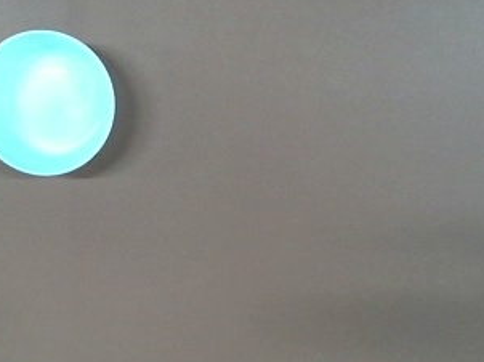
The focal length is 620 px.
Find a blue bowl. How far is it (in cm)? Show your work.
Pixel: (44, 103)
Edge pixels: (44, 31), (44, 175)
Apparent span = 175 − 31 = 144 px
Actual span ≈ 12.2 cm
Depth = focal length × actual span / apparent span = 620 × 12.2 / 144 = 52.5 cm
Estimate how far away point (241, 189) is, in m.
0.560
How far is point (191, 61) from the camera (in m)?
0.543
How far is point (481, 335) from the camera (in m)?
0.570
